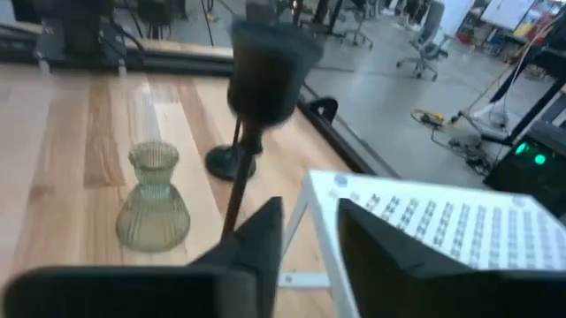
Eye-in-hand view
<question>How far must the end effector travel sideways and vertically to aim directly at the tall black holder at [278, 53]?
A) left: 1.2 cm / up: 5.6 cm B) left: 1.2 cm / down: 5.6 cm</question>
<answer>A</answer>
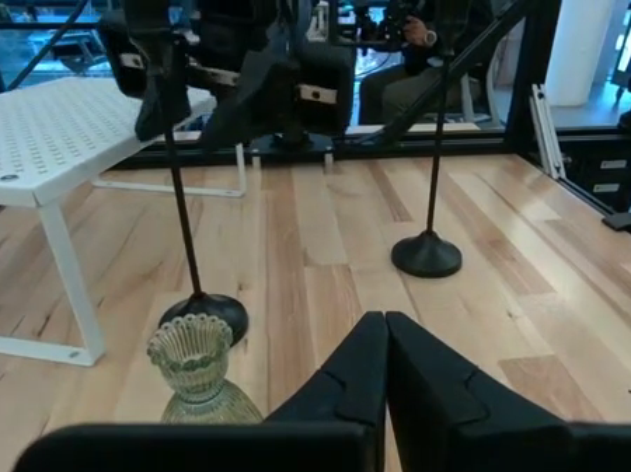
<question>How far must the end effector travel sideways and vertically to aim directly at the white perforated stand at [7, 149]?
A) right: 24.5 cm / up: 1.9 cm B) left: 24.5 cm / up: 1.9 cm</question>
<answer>B</answer>
